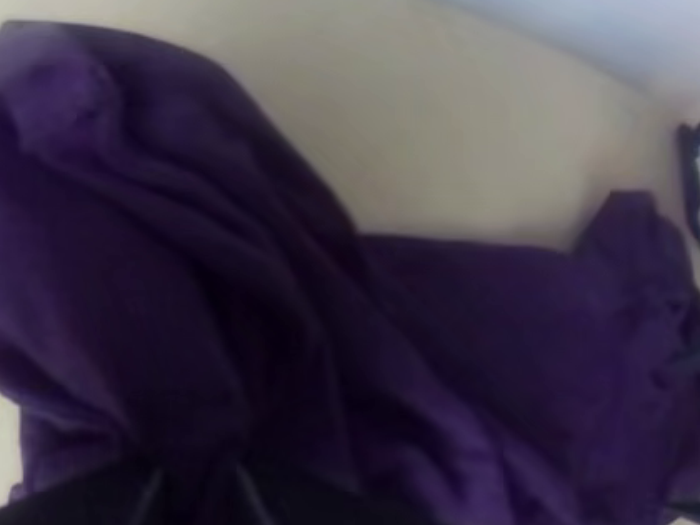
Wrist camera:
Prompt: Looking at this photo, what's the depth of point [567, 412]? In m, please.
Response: 0.259m

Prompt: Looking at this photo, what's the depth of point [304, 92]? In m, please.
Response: 0.270m

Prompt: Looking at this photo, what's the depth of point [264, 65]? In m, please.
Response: 0.262m

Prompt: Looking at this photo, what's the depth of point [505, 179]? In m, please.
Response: 0.343m

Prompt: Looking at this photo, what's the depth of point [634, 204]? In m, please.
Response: 0.357m

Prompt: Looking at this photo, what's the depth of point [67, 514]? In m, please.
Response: 0.057m

